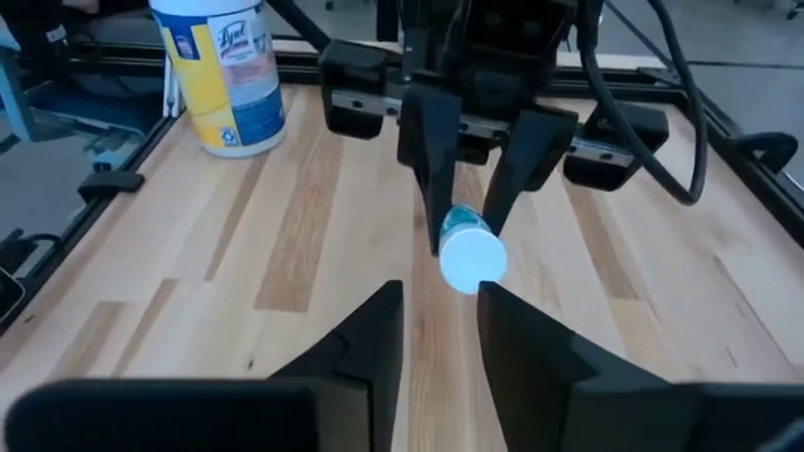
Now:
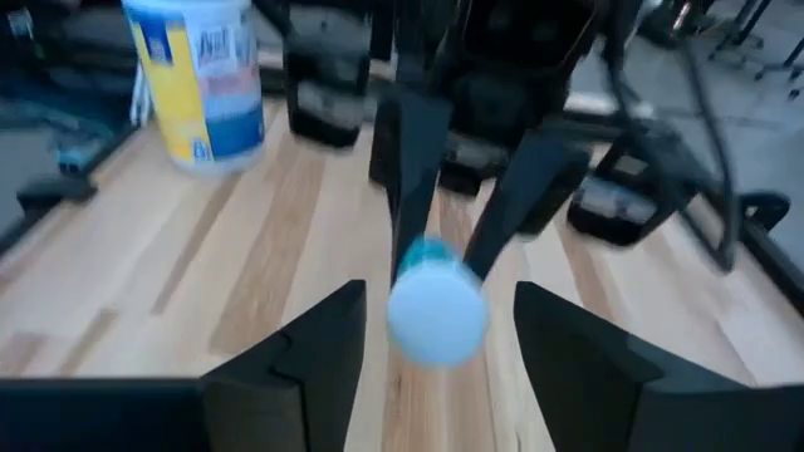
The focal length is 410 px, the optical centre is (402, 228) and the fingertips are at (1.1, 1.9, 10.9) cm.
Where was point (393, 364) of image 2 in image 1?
[416, 305]
